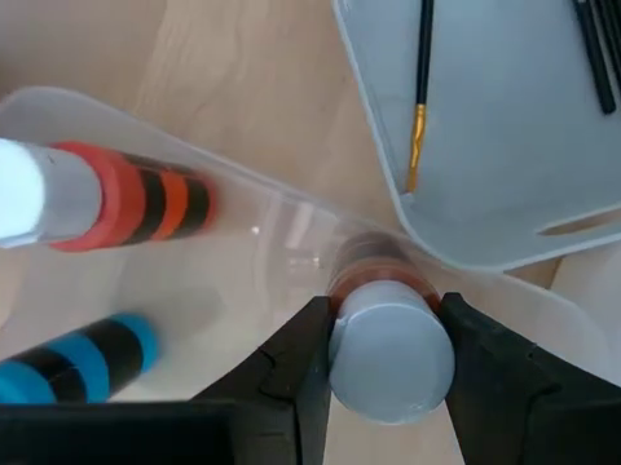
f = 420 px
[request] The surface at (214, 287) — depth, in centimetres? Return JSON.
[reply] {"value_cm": 20.6}
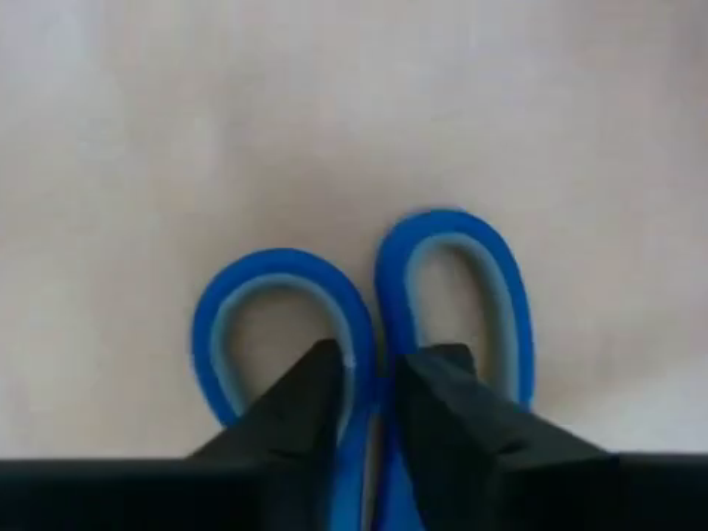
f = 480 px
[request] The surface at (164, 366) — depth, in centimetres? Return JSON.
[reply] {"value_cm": 10.1}
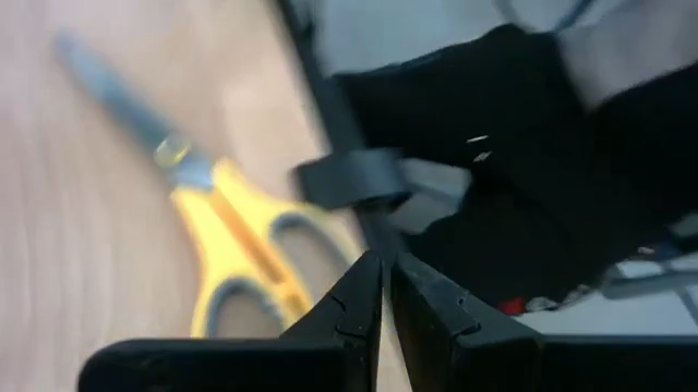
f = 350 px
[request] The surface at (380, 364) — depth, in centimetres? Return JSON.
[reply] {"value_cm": 15.2}
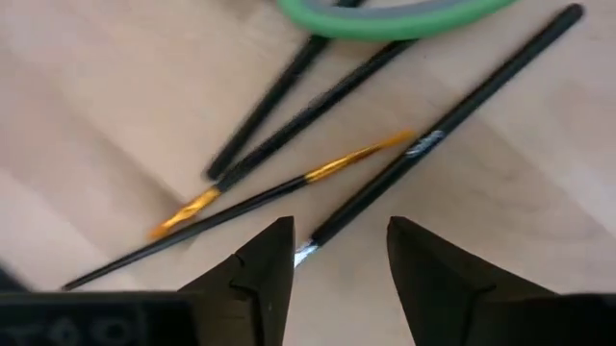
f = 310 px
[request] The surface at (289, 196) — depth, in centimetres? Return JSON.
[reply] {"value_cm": 11.9}
